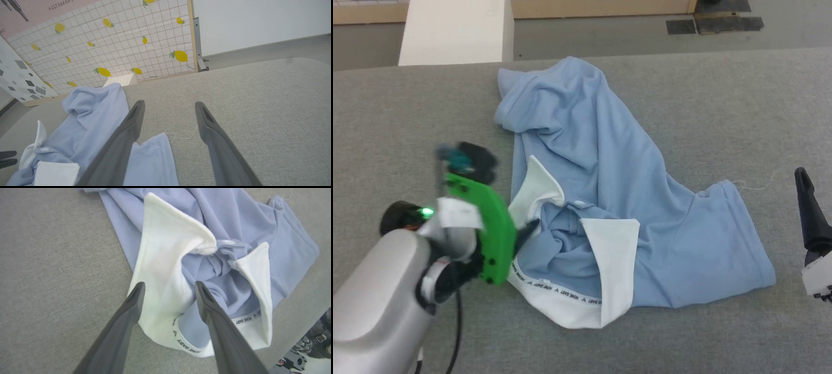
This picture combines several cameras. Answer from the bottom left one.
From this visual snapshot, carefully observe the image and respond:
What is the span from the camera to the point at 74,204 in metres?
0.163

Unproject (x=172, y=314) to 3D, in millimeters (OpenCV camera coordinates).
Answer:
(9, 40, 135)

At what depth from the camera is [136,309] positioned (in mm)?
86

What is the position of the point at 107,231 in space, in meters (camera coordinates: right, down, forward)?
(-0.073, -0.059, 0.166)

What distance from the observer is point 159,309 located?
13.9 centimetres

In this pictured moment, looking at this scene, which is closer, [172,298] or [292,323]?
[172,298]

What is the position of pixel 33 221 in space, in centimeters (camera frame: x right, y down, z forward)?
(-16.2, -6.8, 15.0)

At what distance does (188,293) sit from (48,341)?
6.24 inches

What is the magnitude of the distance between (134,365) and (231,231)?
8.89 inches

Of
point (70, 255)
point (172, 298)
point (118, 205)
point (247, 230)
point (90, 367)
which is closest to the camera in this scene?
point (90, 367)

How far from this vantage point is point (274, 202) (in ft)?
0.785

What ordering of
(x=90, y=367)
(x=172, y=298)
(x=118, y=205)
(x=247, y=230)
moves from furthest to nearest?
1. (x=247, y=230)
2. (x=118, y=205)
3. (x=172, y=298)
4. (x=90, y=367)

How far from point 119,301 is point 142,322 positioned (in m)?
0.038

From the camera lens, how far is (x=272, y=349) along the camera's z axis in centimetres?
19.4

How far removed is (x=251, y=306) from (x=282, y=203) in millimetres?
225

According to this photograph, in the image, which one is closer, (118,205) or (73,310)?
(73,310)

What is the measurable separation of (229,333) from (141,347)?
0.388 ft

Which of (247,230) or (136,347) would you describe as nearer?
(136,347)

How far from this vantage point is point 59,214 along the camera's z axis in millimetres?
157

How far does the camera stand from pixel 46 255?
0.146 m

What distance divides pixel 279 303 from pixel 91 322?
0.923 feet

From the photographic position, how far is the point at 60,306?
14.0 cm

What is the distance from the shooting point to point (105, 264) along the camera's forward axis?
0.157m
